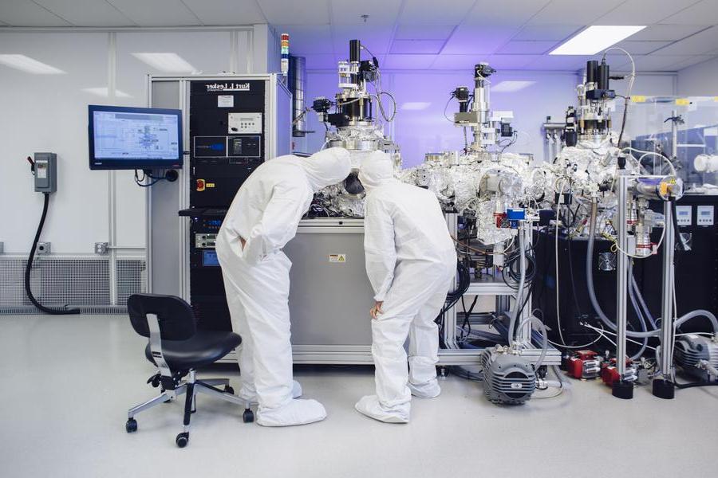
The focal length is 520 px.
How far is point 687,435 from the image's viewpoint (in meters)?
2.17

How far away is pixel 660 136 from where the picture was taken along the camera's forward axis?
15.6ft

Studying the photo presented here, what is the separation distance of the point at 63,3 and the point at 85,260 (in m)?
2.01

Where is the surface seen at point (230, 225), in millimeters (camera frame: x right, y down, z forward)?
(-582, -63, 2334)

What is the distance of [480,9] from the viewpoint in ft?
13.5

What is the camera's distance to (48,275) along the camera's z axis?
432cm

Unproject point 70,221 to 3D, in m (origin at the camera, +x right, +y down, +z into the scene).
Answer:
(-2.43, -0.15, 4.36)

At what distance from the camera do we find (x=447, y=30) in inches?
184

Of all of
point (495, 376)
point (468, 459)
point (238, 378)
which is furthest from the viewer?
point (238, 378)

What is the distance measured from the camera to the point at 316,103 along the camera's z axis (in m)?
3.15

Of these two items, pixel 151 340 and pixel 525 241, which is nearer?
pixel 151 340

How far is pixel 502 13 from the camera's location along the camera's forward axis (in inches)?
166

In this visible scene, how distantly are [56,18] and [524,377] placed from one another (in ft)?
14.5

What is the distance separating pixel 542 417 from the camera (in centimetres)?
237

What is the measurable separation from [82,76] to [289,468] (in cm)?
390

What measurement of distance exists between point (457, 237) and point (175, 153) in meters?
1.67

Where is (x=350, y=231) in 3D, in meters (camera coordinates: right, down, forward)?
(-0.05, -0.04, 2.81)

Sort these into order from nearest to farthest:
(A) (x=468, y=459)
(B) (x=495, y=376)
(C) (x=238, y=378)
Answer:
(A) (x=468, y=459) < (B) (x=495, y=376) < (C) (x=238, y=378)

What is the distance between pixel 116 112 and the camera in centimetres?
297

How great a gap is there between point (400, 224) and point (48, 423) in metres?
1.79

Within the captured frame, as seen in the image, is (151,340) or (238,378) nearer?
(151,340)

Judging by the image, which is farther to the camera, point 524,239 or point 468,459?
point 524,239

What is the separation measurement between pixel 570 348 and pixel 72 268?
3.90 meters
